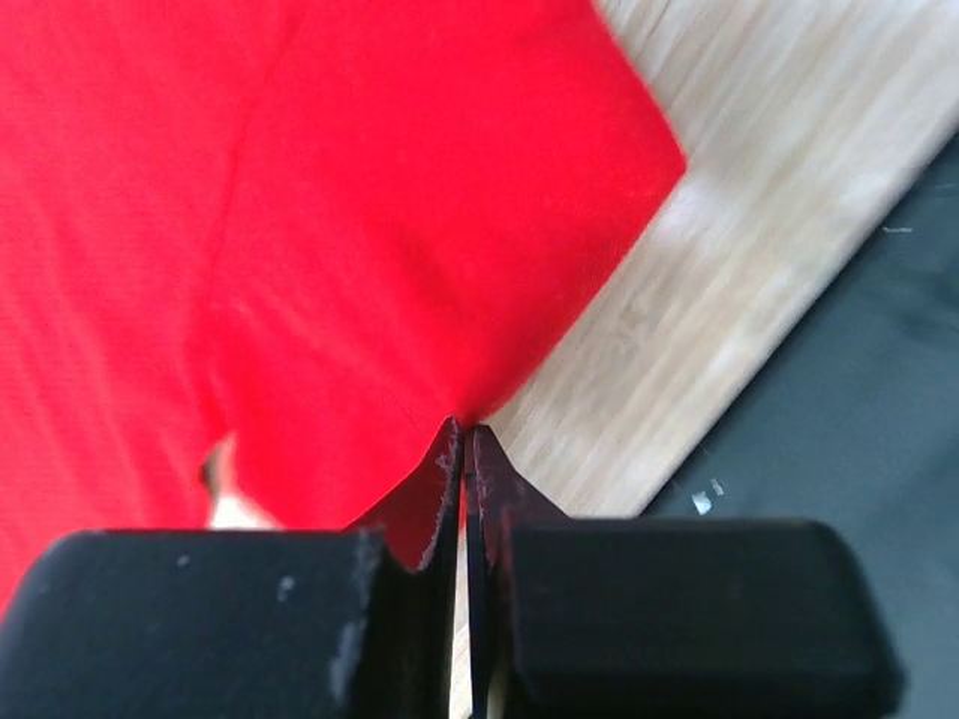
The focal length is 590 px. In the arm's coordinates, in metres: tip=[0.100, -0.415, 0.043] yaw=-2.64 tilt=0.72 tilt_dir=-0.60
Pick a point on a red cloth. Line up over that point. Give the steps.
Red cloth: at (304, 225)
Spot straight below the gripper: (498, 407)
Offset right in the picture ~ -0.060 m
Offset up in the picture ~ 0.050 m
Picture right, in the arm's axes = (cos(yaw), sin(yaw)) = (cos(-2.64), sin(-2.64)) = (-0.877, -0.481)
Picture up, in the arm's axes = (-sin(yaw), cos(yaw)) = (0.481, -0.877)
Move = offset right * picture right + offset up * picture up = -0.060 * (-0.877, -0.481) + 0.050 * (0.481, -0.877) = (0.077, -0.015) m
Target = tip + move = (0.100, -0.415) + (0.077, -0.015) = (0.177, -0.430) m
Distance to move = sqrt(0.077**2 + (-0.015)**2) = 0.078 m
Already lined up (within 0.02 m)? 0.078 >= 0.02, so no
